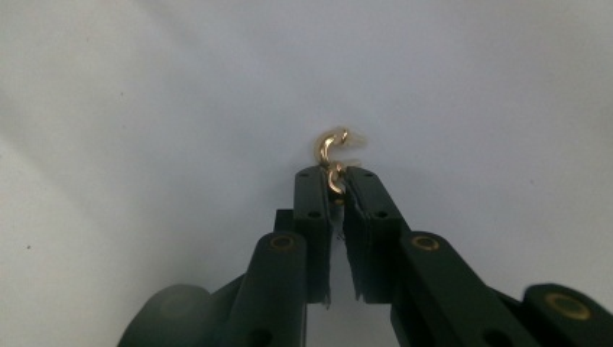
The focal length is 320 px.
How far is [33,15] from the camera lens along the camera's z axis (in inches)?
4.25

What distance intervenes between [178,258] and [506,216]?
11.9 cm

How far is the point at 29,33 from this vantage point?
0.357 feet

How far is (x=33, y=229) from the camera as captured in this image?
0.384 feet

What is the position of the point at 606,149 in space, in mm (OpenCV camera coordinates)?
(102, -8, 106)

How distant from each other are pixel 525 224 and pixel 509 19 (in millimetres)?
70

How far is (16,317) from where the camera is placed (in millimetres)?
122

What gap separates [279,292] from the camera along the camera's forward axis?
0.183 ft

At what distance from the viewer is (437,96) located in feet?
0.348

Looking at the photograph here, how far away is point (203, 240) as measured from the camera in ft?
0.378

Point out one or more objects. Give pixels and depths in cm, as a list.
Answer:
- small curled gold hook [331,148]: 10.9 cm

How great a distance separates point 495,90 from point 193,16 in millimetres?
105

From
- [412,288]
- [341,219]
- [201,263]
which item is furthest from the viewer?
[201,263]

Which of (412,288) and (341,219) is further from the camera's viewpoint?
(341,219)

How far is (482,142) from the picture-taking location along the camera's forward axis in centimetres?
10.7

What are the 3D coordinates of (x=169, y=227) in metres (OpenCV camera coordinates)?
(-0.050, 0.020, 0.115)

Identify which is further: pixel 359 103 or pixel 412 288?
pixel 359 103
